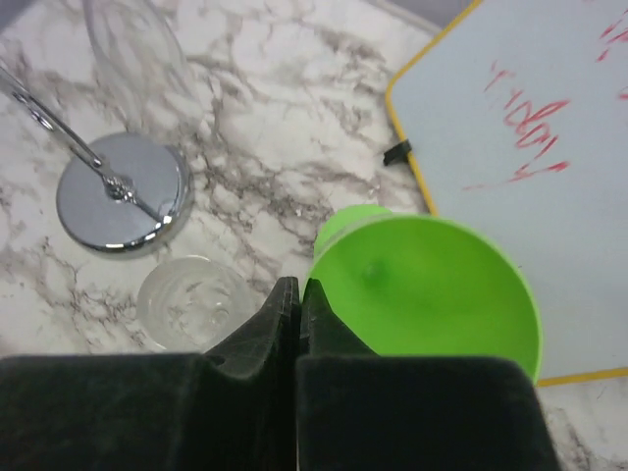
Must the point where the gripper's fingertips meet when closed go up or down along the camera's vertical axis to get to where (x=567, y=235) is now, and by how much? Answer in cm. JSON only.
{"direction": "up", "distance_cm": 2.2}

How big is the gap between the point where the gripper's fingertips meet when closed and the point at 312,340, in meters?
0.064

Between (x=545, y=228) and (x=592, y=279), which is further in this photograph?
(x=545, y=228)

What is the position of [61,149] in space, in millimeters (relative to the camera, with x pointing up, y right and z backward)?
(104, -301, -448)

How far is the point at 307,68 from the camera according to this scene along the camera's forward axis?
48.6 cm

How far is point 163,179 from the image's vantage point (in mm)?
416

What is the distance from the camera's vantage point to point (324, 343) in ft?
0.271

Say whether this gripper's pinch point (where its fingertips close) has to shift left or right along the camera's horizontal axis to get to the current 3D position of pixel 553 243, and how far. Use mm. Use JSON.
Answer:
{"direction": "right", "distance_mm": 206}

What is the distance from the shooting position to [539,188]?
0.330 metres

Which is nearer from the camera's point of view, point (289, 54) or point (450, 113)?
point (450, 113)

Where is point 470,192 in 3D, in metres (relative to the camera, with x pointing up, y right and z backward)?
(0.045, 0.151, -0.376)

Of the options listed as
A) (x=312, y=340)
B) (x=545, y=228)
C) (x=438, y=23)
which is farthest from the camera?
(x=438, y=23)

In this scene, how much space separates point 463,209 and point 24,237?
47.0 centimetres

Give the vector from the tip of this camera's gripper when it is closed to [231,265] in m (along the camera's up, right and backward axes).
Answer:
(-0.010, -0.086, -0.263)

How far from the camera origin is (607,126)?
0.957ft

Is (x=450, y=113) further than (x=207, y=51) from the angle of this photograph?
No

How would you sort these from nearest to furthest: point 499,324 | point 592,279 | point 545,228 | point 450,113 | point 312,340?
point 312,340, point 499,324, point 592,279, point 545,228, point 450,113

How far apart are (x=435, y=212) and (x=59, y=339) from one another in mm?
410

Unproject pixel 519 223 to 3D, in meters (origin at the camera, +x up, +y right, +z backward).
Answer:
(0.014, 0.182, -0.343)

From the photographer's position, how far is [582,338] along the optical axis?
0.309 metres

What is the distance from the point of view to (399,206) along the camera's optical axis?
1.430 feet

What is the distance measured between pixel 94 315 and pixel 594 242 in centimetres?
46.6

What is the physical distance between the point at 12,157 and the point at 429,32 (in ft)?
1.770

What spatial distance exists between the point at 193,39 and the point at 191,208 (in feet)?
0.770

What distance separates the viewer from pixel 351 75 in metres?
0.484

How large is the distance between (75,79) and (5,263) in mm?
237

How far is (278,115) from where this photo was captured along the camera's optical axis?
0.465 m
